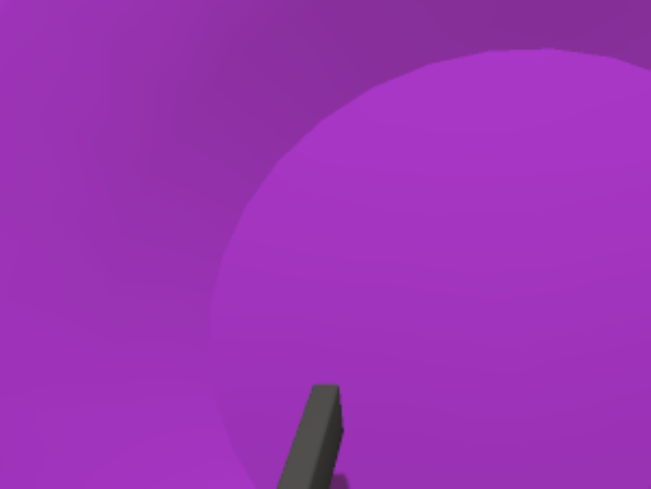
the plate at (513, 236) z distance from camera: 16 centimeters
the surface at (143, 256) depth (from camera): 17 centimeters
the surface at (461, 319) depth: 17 centimeters
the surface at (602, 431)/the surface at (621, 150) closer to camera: the surface at (621, 150)
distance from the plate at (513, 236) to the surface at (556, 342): 3 centimeters
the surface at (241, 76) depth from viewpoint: 15 centimeters
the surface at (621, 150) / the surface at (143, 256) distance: 11 centimeters
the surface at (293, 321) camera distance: 17 centimeters
